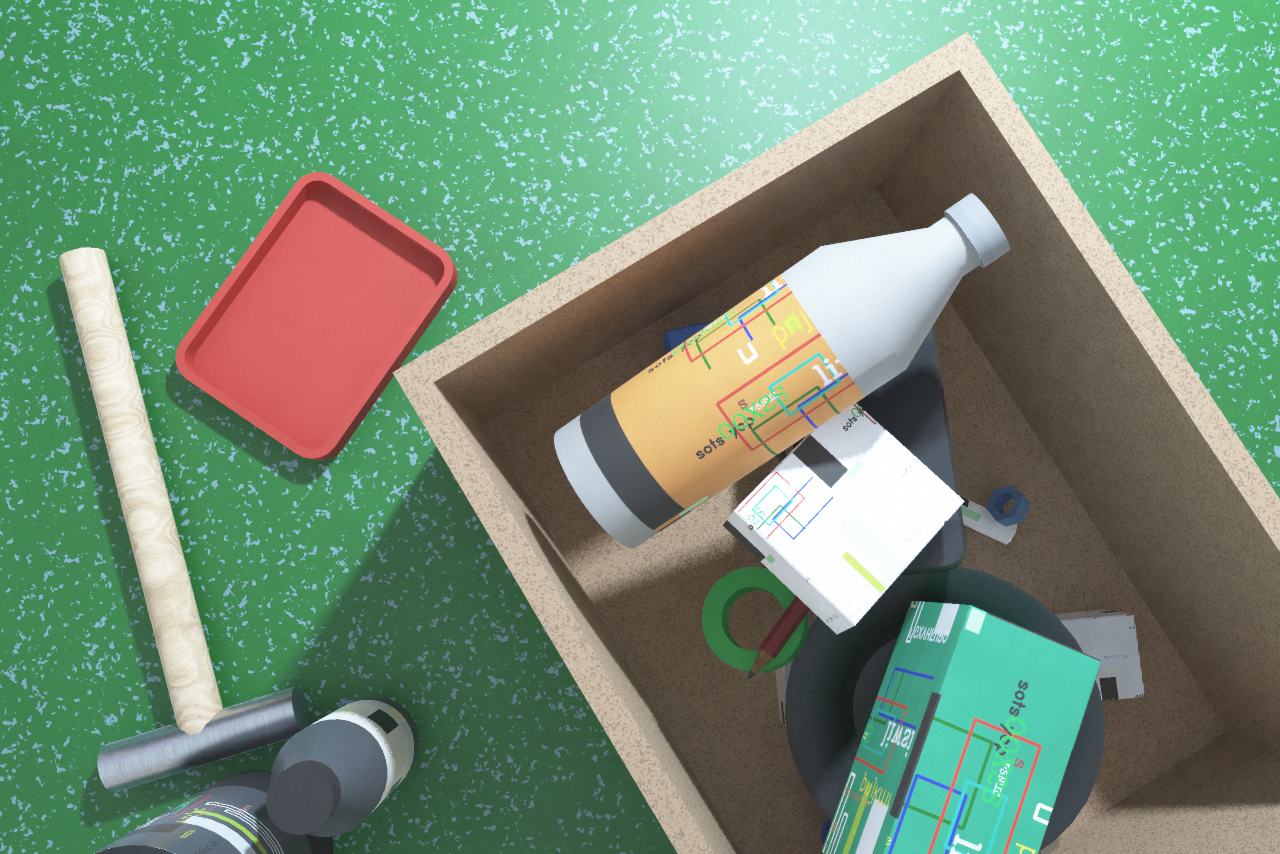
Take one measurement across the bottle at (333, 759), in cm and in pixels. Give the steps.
Physical size ≈ 5.1 cm
Endpoints: (303, 729), (378, 804)
Size in the image = √((378 - 303)² + (804 - 729)²) = 106 px
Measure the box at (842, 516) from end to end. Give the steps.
Physical size ≈ 8.3 cm
Endpoints: (781, 581), (906, 450)
Size in the image = √((906 - 781)² + (581 - 450)²) = 181 px
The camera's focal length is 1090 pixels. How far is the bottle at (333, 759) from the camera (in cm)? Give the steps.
Depth = focal length × physical size / size in the image = 1090 × 5.1 / 106 = 52.4 cm
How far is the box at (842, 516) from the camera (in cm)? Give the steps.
Depth = focal length × physical size / size in the image = 1090 × 8.3 / 181 = 50.0 cm
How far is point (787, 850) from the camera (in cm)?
61.5
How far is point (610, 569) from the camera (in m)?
0.63
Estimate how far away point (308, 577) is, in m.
0.63
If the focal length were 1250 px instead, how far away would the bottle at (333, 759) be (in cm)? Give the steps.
Depth = focal length × physical size / size in the image = 1250 × 5.1 / 106 = 60.1 cm
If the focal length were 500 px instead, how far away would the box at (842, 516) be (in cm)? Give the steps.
Depth = focal length × physical size / size in the image = 500 × 8.3 / 181 = 22.9 cm
